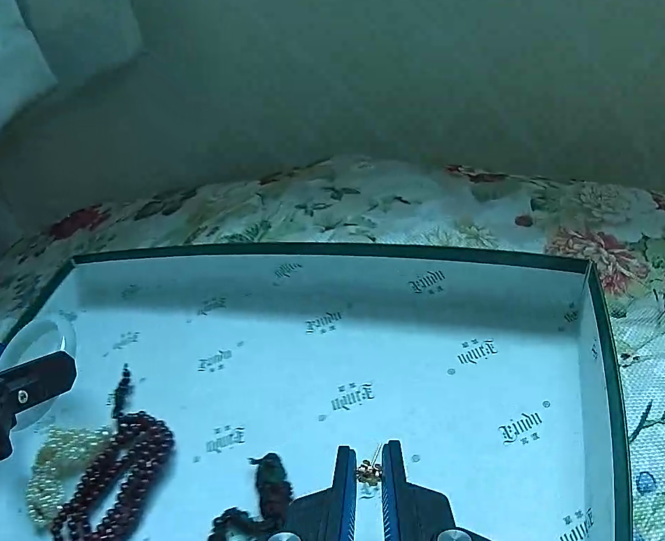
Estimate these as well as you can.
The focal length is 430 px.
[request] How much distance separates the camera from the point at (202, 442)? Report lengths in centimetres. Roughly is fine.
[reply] 18 centimetres
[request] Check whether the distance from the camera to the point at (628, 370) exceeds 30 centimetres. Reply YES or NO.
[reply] NO
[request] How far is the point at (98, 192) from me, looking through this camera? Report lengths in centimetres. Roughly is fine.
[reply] 52 centimetres
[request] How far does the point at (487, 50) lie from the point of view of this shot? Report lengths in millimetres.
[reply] 341 millimetres
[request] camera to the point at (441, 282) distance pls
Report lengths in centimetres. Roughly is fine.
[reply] 20 centimetres
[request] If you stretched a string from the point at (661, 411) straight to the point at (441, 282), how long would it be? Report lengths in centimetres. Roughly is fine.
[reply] 12 centimetres
